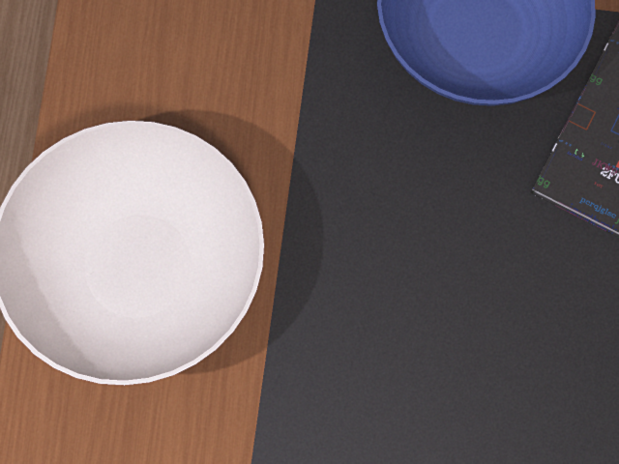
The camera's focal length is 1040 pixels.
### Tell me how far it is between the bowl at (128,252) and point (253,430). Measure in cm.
16.3cm

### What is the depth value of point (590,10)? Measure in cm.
79.7cm

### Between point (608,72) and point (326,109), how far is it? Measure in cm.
22.4cm

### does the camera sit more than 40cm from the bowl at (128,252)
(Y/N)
Y

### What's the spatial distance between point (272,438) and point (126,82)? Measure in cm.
30.2cm

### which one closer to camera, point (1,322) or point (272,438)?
point (272,438)

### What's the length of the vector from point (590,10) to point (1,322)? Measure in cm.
107.6cm

